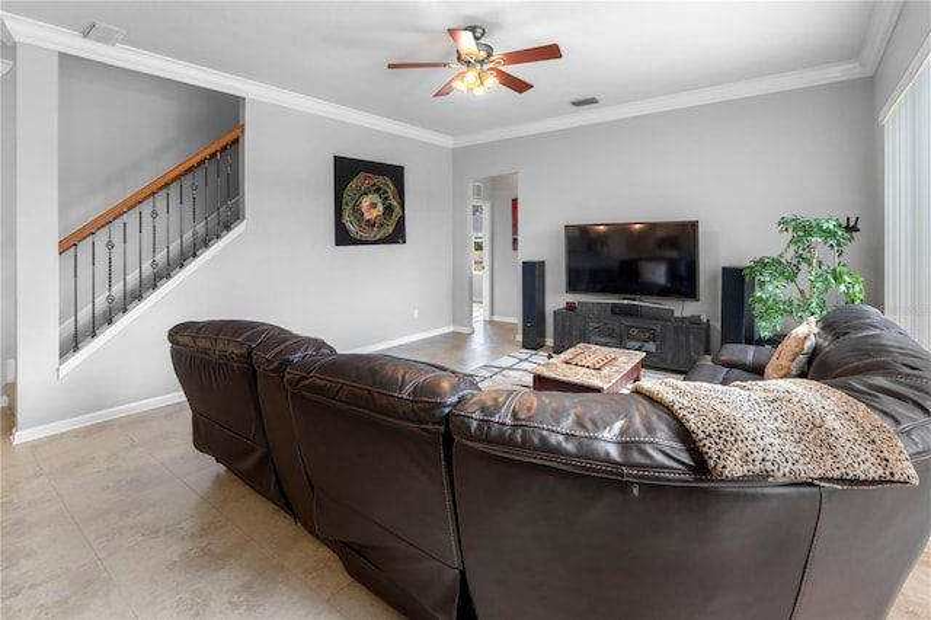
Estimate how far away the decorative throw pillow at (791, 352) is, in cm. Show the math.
Edges: (813, 317), (778, 379)
Physical size ≈ 38.5 cm
Size in the image = √((813 - 778)² + (379 - 317)²) = 71 px
Focal length ≈ 470 px
Depth = focal length × physical size / size in the image = 470 × 38.5 / 71 = 254.9 cm
